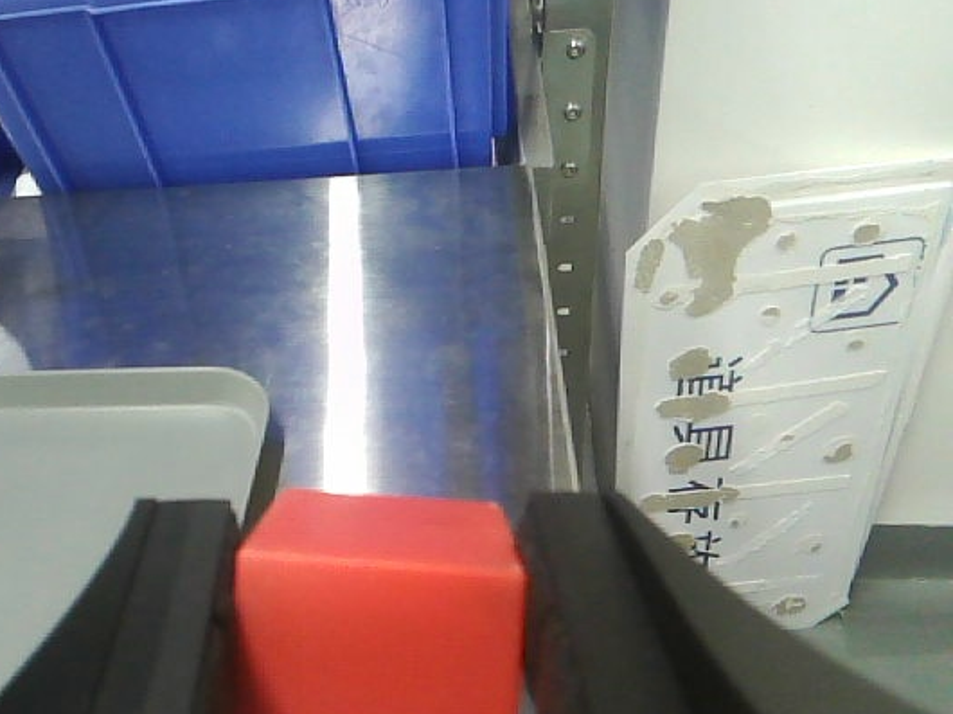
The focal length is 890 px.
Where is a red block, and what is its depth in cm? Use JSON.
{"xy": [378, 635], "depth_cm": 10.2}
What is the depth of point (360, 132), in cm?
55.2
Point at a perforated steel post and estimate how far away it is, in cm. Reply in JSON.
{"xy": [576, 184], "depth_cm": 72.9}
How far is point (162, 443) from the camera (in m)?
0.398
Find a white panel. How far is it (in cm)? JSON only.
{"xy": [783, 382], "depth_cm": 91.7}
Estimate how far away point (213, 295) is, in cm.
48.5
